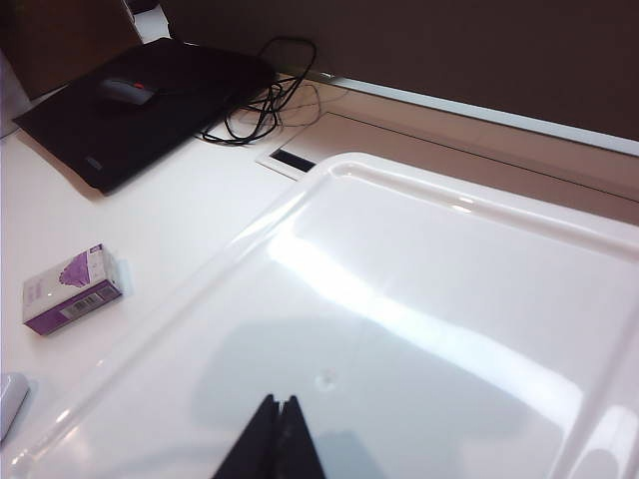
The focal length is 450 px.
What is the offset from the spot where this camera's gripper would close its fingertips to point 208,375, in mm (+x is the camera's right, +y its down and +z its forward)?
(-58, 41, 163)

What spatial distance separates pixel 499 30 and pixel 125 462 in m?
0.391

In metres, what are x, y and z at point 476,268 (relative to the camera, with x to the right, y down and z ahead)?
(0.094, 0.019, 0.282)

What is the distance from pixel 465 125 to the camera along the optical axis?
1.463 ft

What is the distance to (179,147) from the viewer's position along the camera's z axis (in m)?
0.562

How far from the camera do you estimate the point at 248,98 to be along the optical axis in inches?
23.46

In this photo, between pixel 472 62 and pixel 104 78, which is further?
pixel 104 78

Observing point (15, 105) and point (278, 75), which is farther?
point (15, 105)

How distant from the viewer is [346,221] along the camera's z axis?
337 millimetres

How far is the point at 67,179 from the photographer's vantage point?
22.79 inches

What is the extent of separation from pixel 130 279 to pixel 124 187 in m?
0.161

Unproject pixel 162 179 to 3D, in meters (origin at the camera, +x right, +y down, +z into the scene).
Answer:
(-0.186, -0.067, 0.521)

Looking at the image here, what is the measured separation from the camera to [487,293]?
0.875 feet

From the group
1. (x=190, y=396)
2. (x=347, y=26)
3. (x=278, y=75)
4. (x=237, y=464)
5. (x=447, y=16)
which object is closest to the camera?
(x=237, y=464)

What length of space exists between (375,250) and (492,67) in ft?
0.669

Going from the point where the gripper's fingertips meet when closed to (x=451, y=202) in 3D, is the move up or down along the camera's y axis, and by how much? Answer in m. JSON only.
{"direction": "up", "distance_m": 0.063}

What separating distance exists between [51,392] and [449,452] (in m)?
0.300

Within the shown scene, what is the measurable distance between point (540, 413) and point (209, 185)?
0.382 metres

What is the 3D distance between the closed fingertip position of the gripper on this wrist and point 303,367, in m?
0.156

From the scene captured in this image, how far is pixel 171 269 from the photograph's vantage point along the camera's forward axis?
1.340 ft

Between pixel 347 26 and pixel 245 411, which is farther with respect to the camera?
pixel 347 26

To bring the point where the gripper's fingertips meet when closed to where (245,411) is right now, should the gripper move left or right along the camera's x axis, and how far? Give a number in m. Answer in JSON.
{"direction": "left", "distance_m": 0.033}

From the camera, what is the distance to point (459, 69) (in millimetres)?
413

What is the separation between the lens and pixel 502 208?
31.5 cm

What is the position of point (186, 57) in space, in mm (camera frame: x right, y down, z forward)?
(-214, -278, 702)

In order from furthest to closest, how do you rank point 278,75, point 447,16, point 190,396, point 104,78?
point 104,78 > point 278,75 > point 447,16 > point 190,396

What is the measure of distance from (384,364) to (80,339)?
10.67 inches
